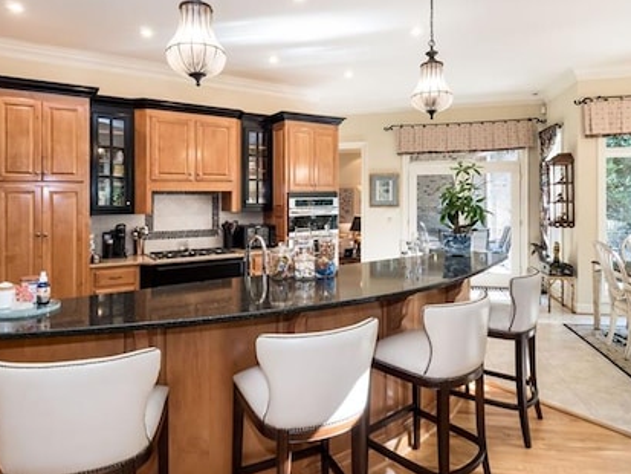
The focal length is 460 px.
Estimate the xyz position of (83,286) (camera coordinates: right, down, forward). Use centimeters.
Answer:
(-214, 46, 437)

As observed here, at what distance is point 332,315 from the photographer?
88.6 inches

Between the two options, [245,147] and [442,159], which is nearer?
[245,147]

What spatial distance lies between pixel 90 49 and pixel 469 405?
4.88 m

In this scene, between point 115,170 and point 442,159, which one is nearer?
point 115,170

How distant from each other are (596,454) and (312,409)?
6.37 ft

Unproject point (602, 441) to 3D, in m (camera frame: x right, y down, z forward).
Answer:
(1.72, 1.22, 2.71)

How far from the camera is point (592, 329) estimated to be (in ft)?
16.6

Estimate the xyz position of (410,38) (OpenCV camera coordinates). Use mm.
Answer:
(948, -1966, 4574)

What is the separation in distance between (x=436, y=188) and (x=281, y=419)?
6.30 m

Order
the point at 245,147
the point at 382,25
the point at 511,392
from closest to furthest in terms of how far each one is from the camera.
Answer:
the point at 511,392
the point at 382,25
the point at 245,147

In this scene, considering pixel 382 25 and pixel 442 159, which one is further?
pixel 442 159

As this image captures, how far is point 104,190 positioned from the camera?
15.5 ft

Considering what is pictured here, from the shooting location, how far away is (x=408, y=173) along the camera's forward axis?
7481 millimetres

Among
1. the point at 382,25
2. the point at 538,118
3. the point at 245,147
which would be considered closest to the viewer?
the point at 382,25

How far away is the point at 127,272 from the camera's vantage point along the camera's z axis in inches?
179

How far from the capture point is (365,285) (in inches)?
91.2

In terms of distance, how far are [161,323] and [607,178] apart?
18.9 ft

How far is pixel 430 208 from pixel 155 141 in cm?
441

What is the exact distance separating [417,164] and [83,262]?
5.10 meters

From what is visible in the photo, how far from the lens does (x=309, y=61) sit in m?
5.24

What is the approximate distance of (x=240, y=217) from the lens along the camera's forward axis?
18.9 ft

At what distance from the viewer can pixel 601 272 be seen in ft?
16.6
